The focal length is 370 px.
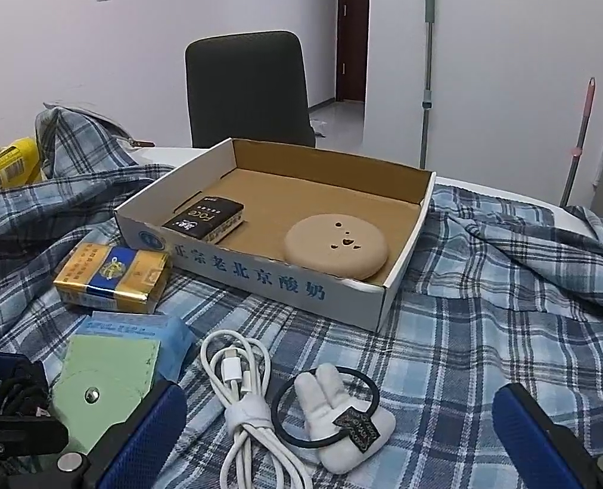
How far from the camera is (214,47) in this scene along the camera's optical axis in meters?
0.942

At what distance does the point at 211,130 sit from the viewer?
1.142 m

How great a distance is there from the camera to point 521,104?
42.06 inches

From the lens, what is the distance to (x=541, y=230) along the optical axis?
0.298 meters

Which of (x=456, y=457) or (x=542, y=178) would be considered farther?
(x=542, y=178)

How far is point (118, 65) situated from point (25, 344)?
1907mm

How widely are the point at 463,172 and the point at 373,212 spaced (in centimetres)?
113.9

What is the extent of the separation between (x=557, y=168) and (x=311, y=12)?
9.852 feet

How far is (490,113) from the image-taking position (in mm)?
1147

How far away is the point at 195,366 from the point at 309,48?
12.196 ft

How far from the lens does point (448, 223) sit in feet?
1.108

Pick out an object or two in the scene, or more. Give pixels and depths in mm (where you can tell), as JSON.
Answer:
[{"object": "wallet", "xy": [106, 388], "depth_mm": 168}, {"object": "cable", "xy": [249, 417]}, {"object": "box", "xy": [279, 278], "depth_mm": 237}]

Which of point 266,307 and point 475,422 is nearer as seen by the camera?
point 475,422

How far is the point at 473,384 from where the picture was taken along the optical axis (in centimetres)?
18.6

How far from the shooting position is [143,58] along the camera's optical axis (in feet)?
5.719

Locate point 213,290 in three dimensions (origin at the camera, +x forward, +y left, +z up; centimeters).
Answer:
(27.2, 6.8, -3.4)

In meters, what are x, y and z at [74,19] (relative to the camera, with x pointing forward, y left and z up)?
(1.257, 1.108, 1.099)
